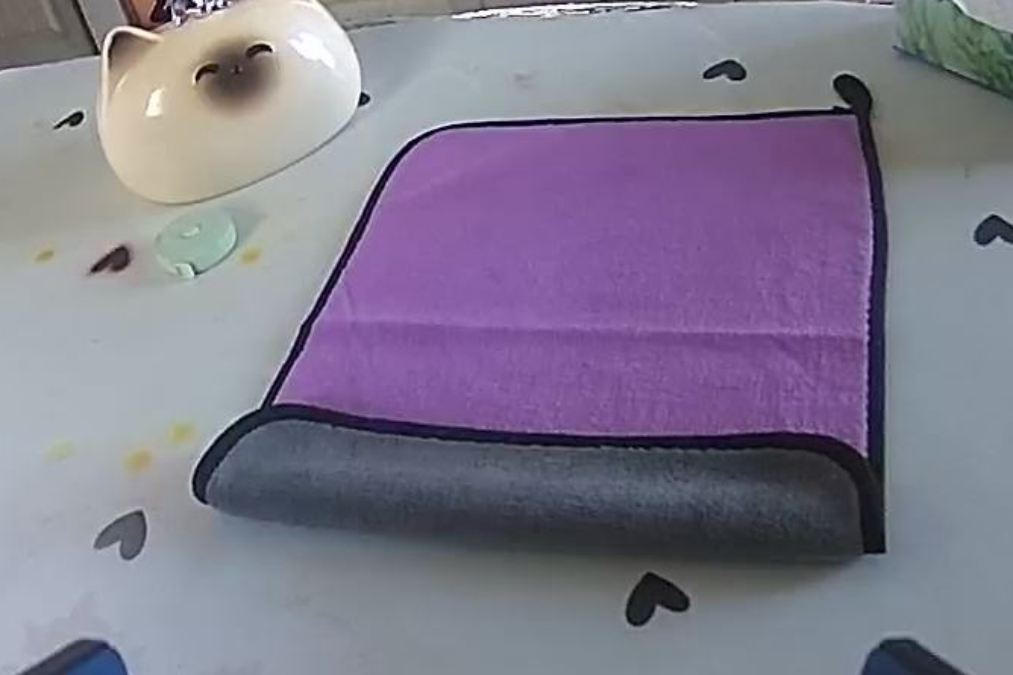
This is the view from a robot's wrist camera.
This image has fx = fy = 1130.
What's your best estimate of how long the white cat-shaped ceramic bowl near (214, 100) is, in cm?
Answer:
17.2 centimeters, roughly.
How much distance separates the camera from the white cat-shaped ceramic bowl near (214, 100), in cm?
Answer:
It's 66.8 centimeters away.
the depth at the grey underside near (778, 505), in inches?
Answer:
It's 17.2 inches away.
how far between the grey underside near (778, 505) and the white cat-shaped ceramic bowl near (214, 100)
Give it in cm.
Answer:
Straight line: 42.9 centimeters.
